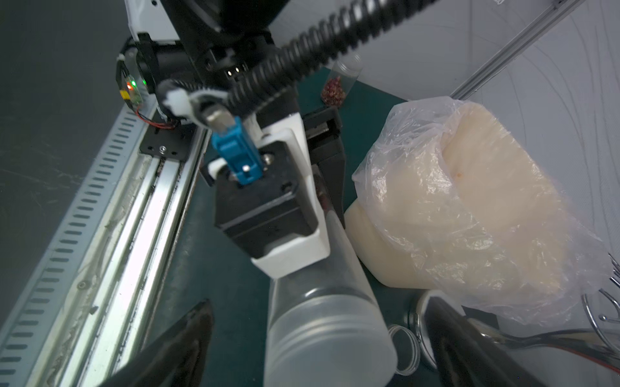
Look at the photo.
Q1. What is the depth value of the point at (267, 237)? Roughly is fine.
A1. ~3 inches

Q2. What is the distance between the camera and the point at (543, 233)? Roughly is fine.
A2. ~10 inches

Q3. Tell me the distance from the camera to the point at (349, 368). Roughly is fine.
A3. ~3 inches

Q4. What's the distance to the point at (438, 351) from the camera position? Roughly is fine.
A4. ~4 inches

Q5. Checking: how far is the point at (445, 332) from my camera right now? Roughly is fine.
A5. ~3 inches

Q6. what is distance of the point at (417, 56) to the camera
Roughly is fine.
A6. ~25 inches

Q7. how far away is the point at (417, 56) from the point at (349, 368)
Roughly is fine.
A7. ~30 inches

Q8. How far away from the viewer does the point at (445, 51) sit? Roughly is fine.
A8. ~25 inches

